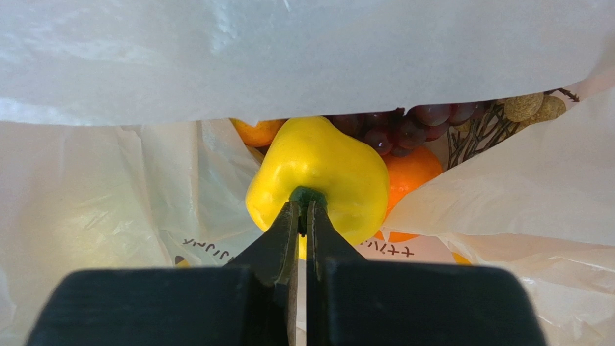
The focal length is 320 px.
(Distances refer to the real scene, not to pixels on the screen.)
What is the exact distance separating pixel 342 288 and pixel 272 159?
132 mm

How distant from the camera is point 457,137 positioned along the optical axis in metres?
0.24

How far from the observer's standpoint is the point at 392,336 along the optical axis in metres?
0.03

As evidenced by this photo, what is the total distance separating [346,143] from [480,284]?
13.5cm

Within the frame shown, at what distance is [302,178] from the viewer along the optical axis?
15.5 cm

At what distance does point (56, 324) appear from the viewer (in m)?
0.03

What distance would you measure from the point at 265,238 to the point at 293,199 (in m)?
0.05

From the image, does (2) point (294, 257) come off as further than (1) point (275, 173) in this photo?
No

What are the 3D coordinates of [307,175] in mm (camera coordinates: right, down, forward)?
(0, 1, 154)

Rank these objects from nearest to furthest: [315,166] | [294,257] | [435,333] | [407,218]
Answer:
1. [435,333]
2. [294,257]
3. [315,166]
4. [407,218]

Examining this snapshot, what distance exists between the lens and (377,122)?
7.91 inches

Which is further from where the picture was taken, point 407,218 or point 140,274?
point 407,218

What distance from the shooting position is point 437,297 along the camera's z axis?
0.03 meters

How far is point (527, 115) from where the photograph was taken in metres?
0.20

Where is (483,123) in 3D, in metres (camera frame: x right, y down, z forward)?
(0.125, -0.035, 0.227)

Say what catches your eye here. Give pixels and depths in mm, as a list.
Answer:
- dark purple grapes (405, 129): 200 mm
- pale green-brown grapes (534, 107): 192 mm
- small yellow fruit (316, 169): 153 mm

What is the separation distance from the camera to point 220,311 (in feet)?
0.10

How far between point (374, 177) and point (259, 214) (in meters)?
0.06
